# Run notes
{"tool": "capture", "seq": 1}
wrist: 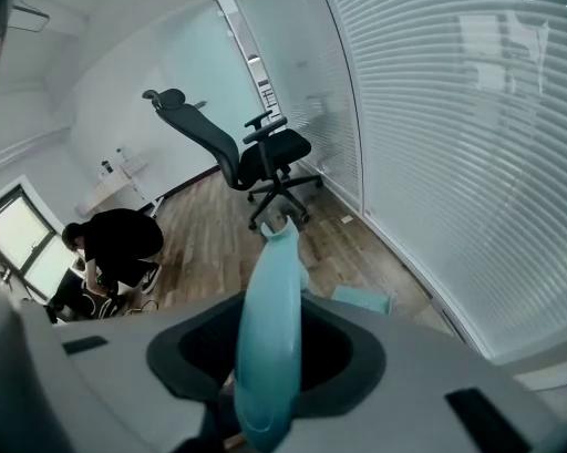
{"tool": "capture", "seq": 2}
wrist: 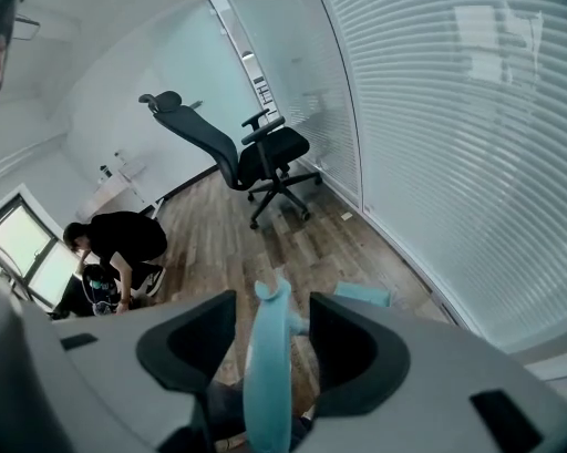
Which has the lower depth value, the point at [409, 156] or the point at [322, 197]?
The point at [409, 156].

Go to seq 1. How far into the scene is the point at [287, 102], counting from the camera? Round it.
Approximately 116 centimeters.

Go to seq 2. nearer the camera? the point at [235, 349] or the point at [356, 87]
The point at [356, 87].

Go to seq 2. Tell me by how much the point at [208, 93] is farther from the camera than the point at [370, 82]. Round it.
Approximately 131 centimeters.

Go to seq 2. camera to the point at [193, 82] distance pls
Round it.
Approximately 156 centimeters.

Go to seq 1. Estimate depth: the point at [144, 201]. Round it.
Approximately 237 centimeters.

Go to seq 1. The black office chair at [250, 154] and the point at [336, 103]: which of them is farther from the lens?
The black office chair at [250, 154].

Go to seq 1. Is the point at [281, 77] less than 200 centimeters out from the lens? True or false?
True.

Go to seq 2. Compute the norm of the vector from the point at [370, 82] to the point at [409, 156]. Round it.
Approximately 29 centimeters.

